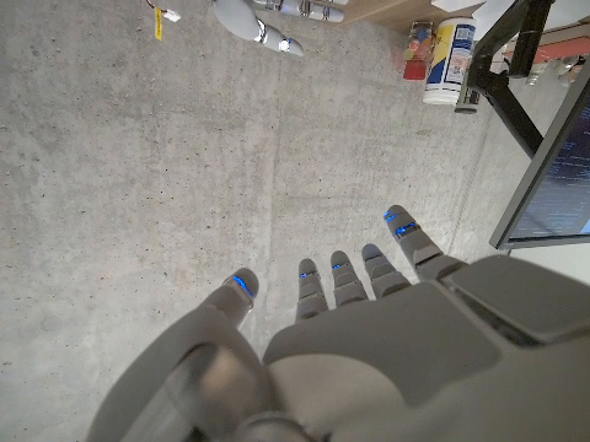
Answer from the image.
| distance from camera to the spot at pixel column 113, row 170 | 0.72 meters |
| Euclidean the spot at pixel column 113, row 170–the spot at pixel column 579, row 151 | 1.04 meters |
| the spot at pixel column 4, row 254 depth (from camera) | 0.67 meters |
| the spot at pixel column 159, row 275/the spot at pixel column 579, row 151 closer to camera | the spot at pixel column 579, row 151 |
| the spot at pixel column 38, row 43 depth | 0.60 meters |
